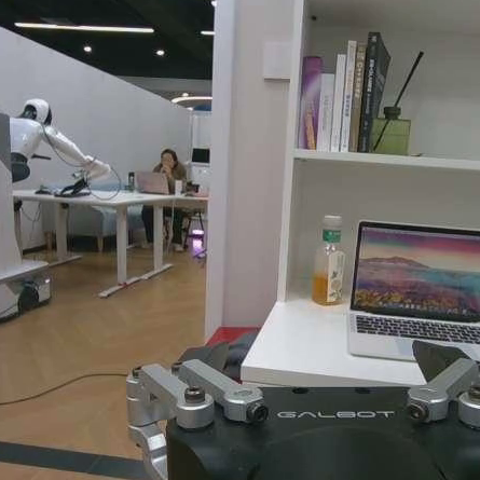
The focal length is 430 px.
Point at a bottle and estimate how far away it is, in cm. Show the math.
Position in the image: (328, 269)
Opposite edges: (325, 305), (333, 215)
Apparent size = √((333 − 325)² + (305 − 215)²) = 90 px
True size ≈ 20.3 cm
Distance from the camera = focal length × true size / apparent size = 430 × 20.3 / 90 = 97.0 cm
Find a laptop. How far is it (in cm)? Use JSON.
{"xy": [149, 181], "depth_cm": 456.5}
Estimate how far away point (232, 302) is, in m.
1.260
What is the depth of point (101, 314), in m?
2.908
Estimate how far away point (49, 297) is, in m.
3.052
